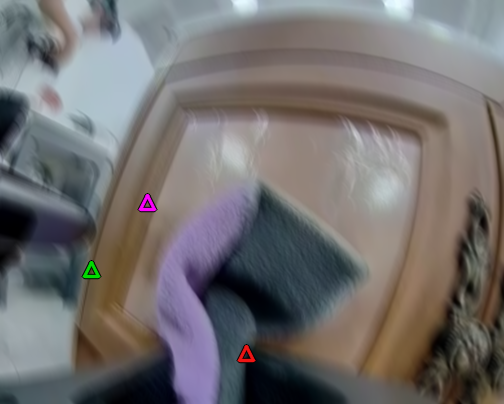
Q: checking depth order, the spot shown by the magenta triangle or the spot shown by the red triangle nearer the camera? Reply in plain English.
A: the spot shown by the red triangle
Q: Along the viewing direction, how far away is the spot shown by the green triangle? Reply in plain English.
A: It's roughly 13.5 centimetres from the lens.
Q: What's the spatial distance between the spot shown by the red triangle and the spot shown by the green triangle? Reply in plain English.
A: I'd say 16.0 centimetres.
